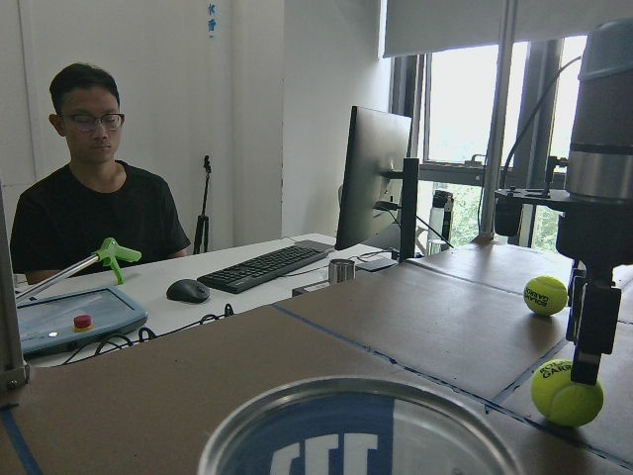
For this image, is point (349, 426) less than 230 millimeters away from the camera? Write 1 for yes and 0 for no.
0
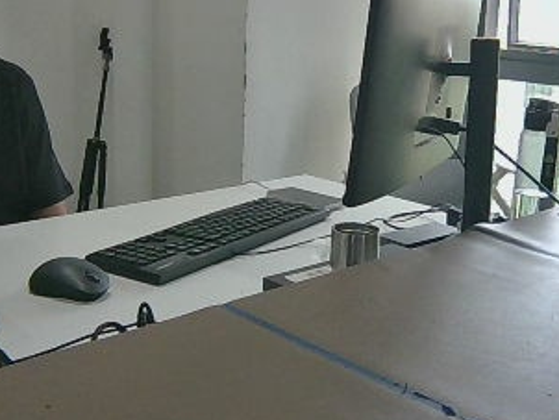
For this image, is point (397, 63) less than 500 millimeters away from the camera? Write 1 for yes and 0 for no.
0
